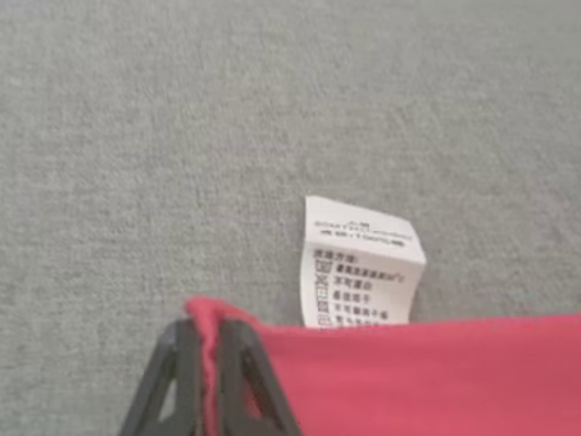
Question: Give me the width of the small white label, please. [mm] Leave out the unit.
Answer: 28

